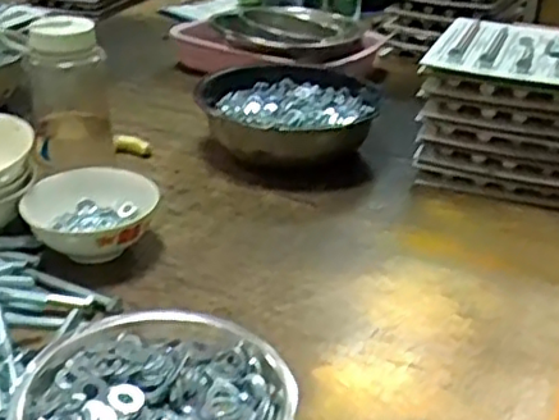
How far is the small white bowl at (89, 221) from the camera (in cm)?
76.7
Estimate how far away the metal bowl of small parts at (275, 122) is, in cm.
100.9
